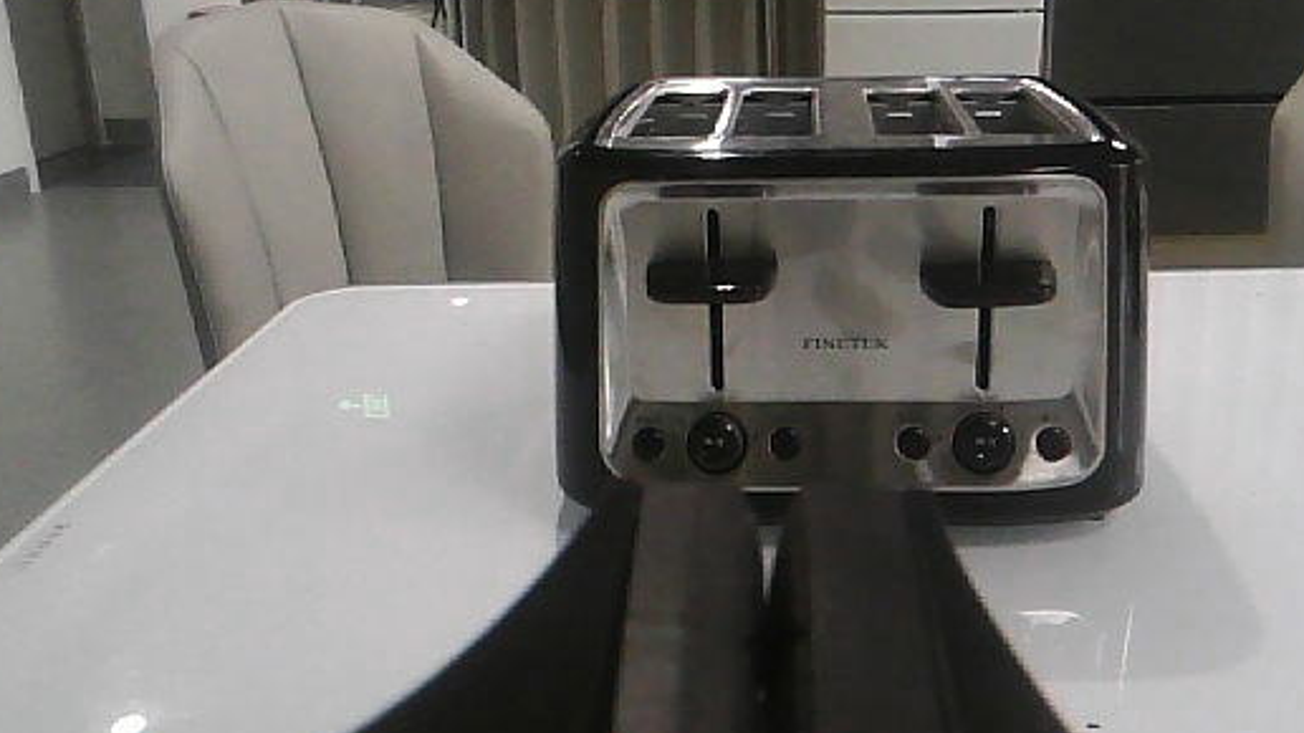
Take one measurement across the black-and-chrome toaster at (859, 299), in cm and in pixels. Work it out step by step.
Real size ≈ 24.7 cm
Edges: (559, 299), (1143, 299)
Size in the image = 1143 - 559 = 584 px
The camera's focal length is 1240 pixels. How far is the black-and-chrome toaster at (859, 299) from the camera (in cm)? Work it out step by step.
Depth = focal length × real size / size in the image = 1240 × 24.7 / 584 = 52.4 cm
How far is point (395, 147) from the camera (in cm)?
159.3
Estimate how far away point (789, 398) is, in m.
0.537
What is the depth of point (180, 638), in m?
0.489
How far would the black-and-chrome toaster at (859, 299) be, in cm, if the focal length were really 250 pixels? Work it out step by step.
Depth = focal length × real size / size in the image = 250 × 24.7 / 584 = 10.6 cm
